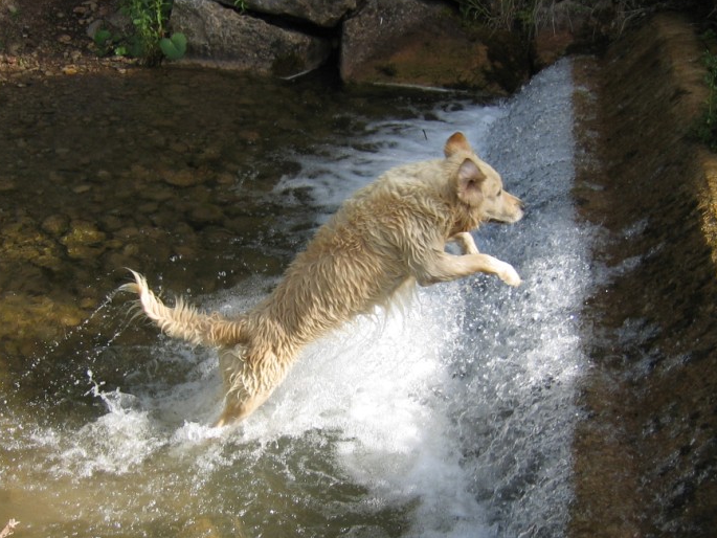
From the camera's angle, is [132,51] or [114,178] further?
[132,51]

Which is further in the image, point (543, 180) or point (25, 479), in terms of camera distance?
point (543, 180)

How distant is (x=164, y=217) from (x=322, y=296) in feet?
8.76

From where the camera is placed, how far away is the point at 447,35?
9.75 metres

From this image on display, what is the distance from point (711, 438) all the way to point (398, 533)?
166 centimetres

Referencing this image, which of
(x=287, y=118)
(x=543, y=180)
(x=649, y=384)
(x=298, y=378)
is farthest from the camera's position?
(x=287, y=118)

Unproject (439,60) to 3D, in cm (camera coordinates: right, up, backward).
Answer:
(88, 227, -977)

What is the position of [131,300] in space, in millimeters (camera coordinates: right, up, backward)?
(-1665, -235, -6540)

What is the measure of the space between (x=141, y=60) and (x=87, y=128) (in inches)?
63.7

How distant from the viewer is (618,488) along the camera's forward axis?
4332 millimetres

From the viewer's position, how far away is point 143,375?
5988 millimetres

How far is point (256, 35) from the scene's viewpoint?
9899mm

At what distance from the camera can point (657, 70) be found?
7.82 m

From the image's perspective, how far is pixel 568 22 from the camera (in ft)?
30.8

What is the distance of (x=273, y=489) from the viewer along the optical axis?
199 inches

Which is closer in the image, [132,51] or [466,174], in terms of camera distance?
[466,174]

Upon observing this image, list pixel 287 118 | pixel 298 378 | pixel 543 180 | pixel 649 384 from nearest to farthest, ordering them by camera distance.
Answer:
pixel 649 384, pixel 298 378, pixel 543 180, pixel 287 118

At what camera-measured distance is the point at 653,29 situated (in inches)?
338

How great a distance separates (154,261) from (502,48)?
4.72 meters

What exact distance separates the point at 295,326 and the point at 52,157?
4.06 metres

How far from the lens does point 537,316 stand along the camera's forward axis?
18.8ft

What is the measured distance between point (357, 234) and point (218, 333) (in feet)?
3.28

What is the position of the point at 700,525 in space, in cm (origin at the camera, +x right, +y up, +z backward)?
(148, -111, -384)
